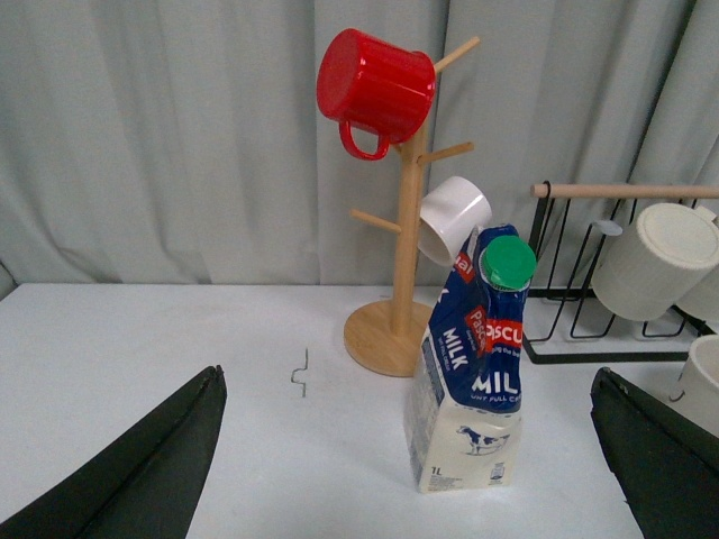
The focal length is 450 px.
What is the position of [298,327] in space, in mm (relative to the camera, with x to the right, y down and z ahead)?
(-71, 59, 526)

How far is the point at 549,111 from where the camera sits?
47.2 cm

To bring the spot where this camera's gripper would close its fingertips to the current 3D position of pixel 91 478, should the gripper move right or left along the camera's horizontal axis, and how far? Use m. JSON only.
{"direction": "left", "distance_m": 0.049}

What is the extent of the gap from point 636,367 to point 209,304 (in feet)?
1.635

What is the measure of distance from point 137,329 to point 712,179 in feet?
2.192

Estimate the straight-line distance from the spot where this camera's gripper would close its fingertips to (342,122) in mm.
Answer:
278

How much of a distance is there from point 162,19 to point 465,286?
35.6cm

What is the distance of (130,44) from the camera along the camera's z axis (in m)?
0.424

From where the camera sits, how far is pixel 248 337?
511 mm

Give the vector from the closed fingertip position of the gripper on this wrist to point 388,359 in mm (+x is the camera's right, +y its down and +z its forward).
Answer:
(21, 64, 359)

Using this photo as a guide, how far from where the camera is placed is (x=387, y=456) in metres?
0.377

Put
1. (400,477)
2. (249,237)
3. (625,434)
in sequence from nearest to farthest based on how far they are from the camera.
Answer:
(625,434)
(400,477)
(249,237)

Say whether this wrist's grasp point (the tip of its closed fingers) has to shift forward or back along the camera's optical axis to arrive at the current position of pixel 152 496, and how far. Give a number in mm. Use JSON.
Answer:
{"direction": "back", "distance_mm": 30}

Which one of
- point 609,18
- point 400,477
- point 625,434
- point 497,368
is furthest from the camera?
point 609,18

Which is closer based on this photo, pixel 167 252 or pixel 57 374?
pixel 57 374

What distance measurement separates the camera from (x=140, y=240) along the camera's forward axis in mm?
543

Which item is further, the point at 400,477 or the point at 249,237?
the point at 249,237

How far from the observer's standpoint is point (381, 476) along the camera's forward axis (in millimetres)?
361

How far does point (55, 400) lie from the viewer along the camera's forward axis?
42.5 cm

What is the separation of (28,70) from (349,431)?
462 millimetres

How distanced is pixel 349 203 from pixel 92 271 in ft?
1.173

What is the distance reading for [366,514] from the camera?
13.11 inches

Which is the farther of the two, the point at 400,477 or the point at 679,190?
the point at 679,190

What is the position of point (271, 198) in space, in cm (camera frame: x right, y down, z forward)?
(-9.9, -8.9, 50.9)

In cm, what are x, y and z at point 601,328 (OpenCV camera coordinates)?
(28.5, 6.1, 52.4)

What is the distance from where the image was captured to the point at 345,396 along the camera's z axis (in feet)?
1.428

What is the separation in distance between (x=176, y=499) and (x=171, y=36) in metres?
0.440
